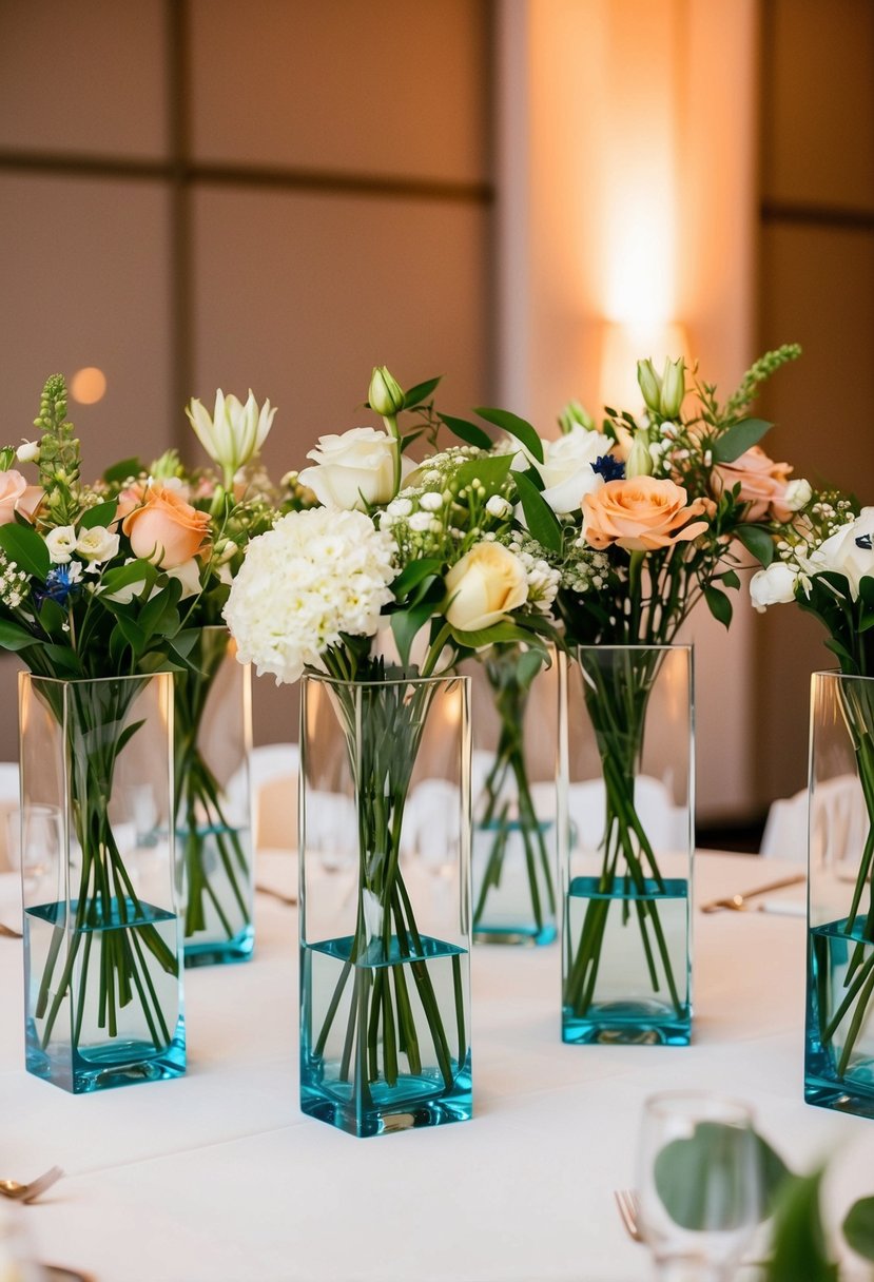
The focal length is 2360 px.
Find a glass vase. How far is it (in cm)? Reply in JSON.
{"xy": [385, 902], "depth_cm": 132.7}
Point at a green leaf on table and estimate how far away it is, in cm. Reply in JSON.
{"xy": [713, 1177], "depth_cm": 95.1}
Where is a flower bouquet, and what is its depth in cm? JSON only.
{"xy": [384, 749], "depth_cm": 132.1}
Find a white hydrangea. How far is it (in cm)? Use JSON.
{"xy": [309, 588], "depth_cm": 127.0}
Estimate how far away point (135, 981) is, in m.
1.421
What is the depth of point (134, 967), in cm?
142.3
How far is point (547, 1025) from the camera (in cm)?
155.4
